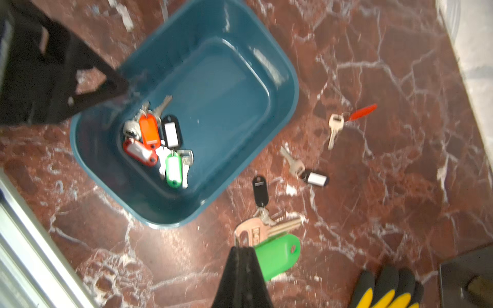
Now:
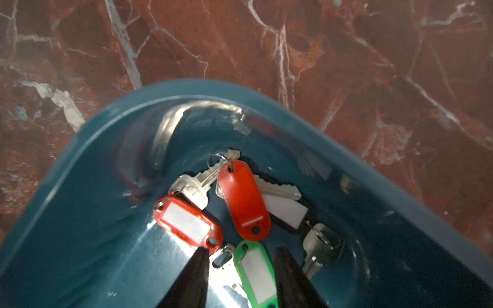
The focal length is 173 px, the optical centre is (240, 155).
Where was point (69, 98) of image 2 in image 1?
[126, 11]
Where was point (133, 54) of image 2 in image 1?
[166, 1]
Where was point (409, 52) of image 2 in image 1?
[287, 47]
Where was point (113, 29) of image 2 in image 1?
out of view
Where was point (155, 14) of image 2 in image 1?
out of view
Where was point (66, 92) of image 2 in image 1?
[125, 8]
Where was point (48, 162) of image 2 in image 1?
[108, 41]
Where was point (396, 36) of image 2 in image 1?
[284, 38]
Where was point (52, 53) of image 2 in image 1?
out of view
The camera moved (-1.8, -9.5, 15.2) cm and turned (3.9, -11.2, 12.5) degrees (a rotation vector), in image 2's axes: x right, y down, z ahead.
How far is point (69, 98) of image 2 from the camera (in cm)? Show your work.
In image 1: (126, 11)
Lens distortion: small, but non-square pixels can throw off triangulation
Depth ≈ 12.3 cm
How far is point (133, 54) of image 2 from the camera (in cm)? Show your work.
In image 1: (166, 1)
Lens distortion: small, but non-square pixels can throw off triangulation
Depth ≈ 12.0 cm
